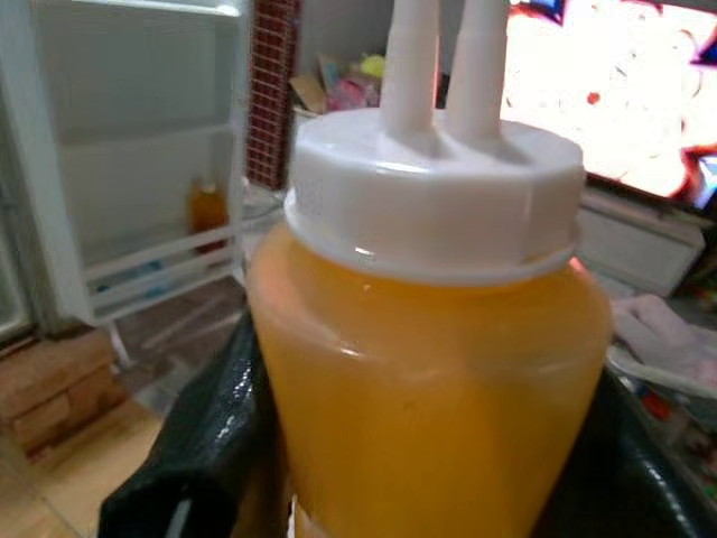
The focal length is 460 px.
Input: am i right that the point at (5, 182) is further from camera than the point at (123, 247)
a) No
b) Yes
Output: a) No
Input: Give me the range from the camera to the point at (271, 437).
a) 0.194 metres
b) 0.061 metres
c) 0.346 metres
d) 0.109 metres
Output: b) 0.061 metres
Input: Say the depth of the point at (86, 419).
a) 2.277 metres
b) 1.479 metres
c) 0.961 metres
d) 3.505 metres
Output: c) 0.961 metres
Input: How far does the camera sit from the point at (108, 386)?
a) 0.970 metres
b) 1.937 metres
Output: a) 0.970 metres
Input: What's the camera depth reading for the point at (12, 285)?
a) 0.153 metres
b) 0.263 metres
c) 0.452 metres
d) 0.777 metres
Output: d) 0.777 metres
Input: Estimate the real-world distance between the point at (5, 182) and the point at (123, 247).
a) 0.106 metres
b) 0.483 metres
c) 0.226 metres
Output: c) 0.226 metres
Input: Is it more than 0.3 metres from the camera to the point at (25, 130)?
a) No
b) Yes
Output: b) Yes
